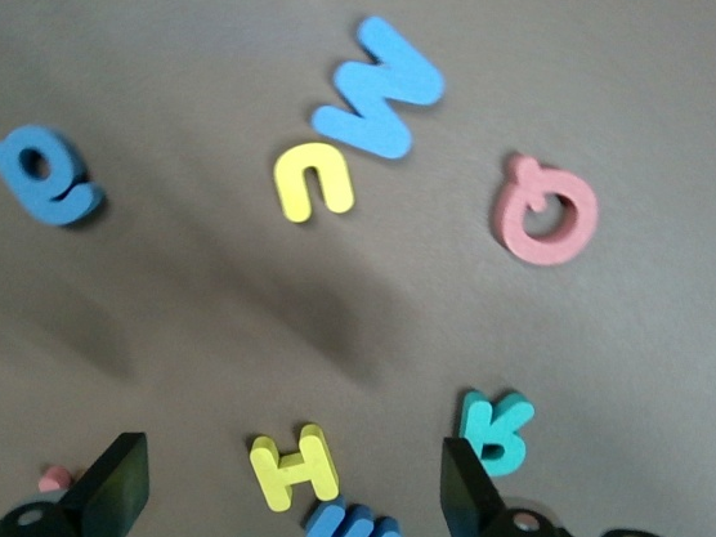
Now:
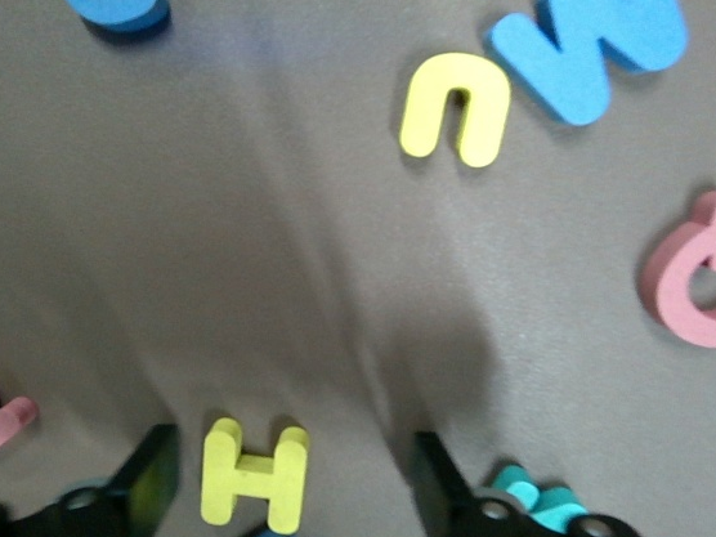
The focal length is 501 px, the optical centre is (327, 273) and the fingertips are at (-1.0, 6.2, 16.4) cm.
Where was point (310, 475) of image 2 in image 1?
[333, 452]
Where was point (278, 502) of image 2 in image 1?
[318, 480]
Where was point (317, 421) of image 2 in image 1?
[321, 415]
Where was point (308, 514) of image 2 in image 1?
[345, 480]
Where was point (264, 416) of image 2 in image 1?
[285, 425]
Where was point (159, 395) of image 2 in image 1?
[205, 439]
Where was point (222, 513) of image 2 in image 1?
[283, 501]
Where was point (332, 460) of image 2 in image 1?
[344, 436]
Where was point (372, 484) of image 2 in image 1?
[379, 442]
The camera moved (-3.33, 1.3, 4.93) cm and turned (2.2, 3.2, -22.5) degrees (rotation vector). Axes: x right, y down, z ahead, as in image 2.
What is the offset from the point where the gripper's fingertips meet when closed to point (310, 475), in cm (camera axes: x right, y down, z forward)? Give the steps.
Match in image 1: (333, 452)
Lens distortion: small
With the camera's turn undone = (333, 452) rotated by (-2.2, -3.2, 22.5) degrees = (231, 457)
Parallax in x = 231 - 310 = -79 px
Pixels from centre = 231 - 327 = -96 px
Depth = (focal length × move right - pixels from centre × move ahead) / parallax = (501 × (-3.33) - (-96) × 4.93) / (-79) = (-1668.33 - (-473.28)) / (-79) = -1195.05 / (-79) = 15.1 cm
Right of the camera = (x - centre x) × depth / focal length = (310 - 327) × 15.1 / 501 = -0.5 cm
Down from the camera = (y - centre y) × depth / focal length = (475 - 273) × 15.1 / 501 = 6.1 cm
Offset = (right, down, depth) - fingertips = (-0.5, 6.1, 15.1) - (-1.0, 6.2, 16.4) = (0.5, -0.1, -1.3) cm
Between the fingers? yes
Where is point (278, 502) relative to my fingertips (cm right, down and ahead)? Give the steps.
Match in image 1: (318, 480)
Lens distortion: small
With the camera's turn undone = (318, 480) rotated by (-2.2, -3.2, 22.5) degrees = (206, 479)
Parallax in x = 206 - 278 = -72 px
Pixels from centre = 206 - 327 = -121 px
Depth = (focal length × move right - pixels from centre × move ahead) / parallax = (501 × (-3.33) - (-121) × 4.93) / (-72) = (-1668.33 - (-596.53)) / (-72) = -1071.8 / (-72) = 14.9 cm
Right of the camera = (x - centre x) × depth / focal length = (278 - 327) × 14.9 / 501 = -1.5 cm
Down from the camera = (y - centre y) × depth / focal length = (502 - 273) × 14.9 / 501 = 6.8 cm
Offset = (right, down, depth) - fingertips = (-1.5, 6.8, 14.9) - (-1.0, 6.2, 16.4) = (-0.5, 0.6, -1.5) cm
Between the fingers? yes
